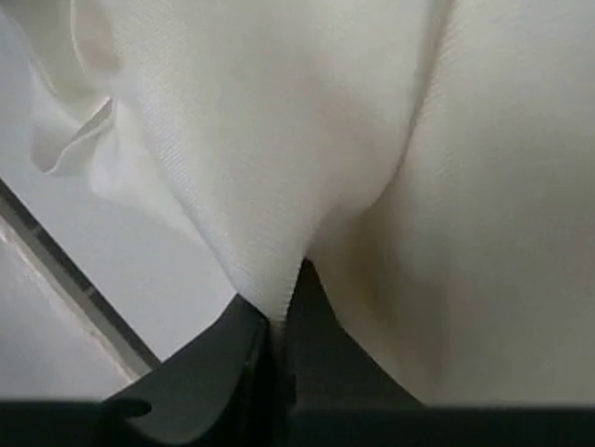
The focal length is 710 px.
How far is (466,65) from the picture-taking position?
14.9cm

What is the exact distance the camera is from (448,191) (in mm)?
168

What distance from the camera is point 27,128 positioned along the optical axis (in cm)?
35.4

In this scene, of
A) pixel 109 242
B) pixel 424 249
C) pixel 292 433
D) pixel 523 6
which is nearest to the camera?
pixel 292 433

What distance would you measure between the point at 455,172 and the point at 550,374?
62 millimetres

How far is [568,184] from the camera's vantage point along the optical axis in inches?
5.90

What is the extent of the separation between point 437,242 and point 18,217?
0.325 metres

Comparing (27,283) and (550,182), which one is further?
(27,283)

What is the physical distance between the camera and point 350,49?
158 millimetres

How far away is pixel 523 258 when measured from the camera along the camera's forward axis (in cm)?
16.8

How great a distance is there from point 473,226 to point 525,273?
1.7 cm

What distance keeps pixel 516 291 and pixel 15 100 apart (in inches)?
10.66

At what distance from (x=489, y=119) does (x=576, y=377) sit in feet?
0.243

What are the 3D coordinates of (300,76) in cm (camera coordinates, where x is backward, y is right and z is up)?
(-15.9, 0.1, 3.3)

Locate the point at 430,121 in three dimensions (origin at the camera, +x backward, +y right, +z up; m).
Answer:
(-0.160, 0.030, 0.023)

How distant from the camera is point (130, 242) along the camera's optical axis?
337mm

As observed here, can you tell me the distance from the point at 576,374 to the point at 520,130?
0.227 feet

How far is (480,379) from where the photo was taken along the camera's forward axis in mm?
199

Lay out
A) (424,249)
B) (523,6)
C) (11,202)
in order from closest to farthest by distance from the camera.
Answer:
(523,6), (424,249), (11,202)

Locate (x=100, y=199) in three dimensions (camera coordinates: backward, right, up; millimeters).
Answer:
(-337, -93, 12)

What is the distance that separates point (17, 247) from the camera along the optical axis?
433 millimetres

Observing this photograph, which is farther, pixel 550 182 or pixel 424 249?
pixel 424 249

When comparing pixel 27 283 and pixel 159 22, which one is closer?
pixel 159 22
